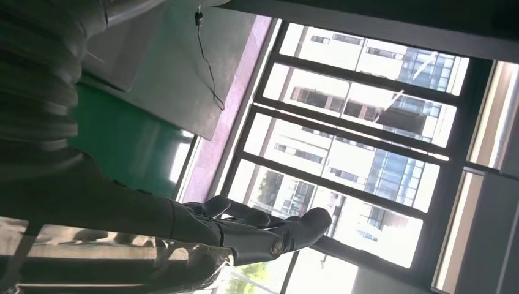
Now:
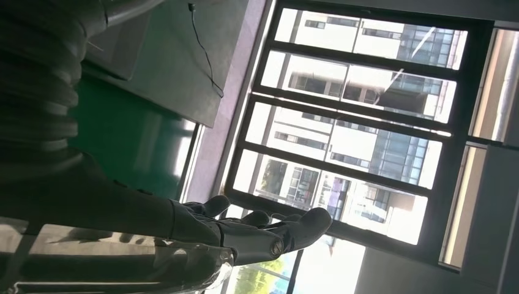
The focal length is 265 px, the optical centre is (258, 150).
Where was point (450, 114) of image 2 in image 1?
[448, 138]
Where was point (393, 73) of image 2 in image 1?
[394, 93]
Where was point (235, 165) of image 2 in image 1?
[231, 174]
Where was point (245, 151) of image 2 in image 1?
[242, 161]
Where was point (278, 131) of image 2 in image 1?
[277, 142]
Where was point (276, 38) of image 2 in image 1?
[281, 51]
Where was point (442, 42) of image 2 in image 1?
[443, 66]
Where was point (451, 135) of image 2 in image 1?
[448, 159]
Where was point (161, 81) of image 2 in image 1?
[162, 92]
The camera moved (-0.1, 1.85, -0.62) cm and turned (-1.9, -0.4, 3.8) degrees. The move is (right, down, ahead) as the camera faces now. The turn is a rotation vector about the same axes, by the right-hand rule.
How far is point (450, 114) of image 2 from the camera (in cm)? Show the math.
Same point in image 1: (448, 138)
Lens distortion: small
Corrected for the turn = (448, 138) rotated by (1.9, 0.4, -3.8) degrees = (450, 116)
Disparity in y = 116 - 114 = 2 px, too small to triangulate
Depth by eye ≈ 216.5 cm
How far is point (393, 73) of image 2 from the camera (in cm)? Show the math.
Same point in image 1: (394, 93)
Lens distortion: small
Corrected for the turn = (394, 93) rotated by (1.9, 0.4, -3.8) degrees = (393, 74)
Disparity in y = 74 - 73 = 1 px, too small to triangulate
Depth by eye ≈ 238.4 cm
